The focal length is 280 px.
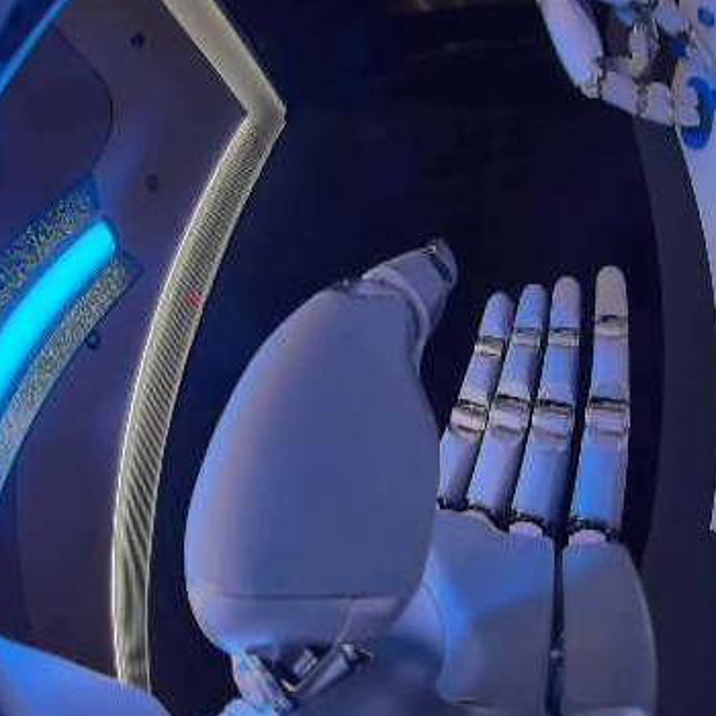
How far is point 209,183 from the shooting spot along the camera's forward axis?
1271 millimetres

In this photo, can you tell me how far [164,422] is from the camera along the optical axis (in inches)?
49.05

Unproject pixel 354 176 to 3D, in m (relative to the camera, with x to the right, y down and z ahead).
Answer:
(-0.025, -0.535, 0.953)

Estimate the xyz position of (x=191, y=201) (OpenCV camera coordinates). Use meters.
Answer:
(-0.876, -0.619, 1.224)

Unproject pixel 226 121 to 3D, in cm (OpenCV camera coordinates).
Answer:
(-77.3, -102.0, 125.7)

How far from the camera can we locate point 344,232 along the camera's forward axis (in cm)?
90.2

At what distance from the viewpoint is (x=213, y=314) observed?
125.8 centimetres

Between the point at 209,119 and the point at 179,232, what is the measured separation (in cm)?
51.9

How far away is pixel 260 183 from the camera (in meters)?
1.361

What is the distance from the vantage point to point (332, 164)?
1.051 metres

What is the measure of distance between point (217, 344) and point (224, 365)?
112 millimetres

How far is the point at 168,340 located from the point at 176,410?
276mm

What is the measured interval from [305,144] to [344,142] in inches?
11.59

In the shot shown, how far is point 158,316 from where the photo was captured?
119.2 cm

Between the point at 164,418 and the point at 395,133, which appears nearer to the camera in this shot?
the point at 395,133

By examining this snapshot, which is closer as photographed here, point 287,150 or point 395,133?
point 395,133

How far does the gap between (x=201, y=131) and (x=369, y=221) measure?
3.679 ft

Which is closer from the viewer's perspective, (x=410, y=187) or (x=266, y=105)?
(x=410, y=187)

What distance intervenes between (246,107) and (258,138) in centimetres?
16.9

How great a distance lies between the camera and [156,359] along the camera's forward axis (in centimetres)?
120.3

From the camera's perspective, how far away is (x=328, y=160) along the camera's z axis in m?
1.075
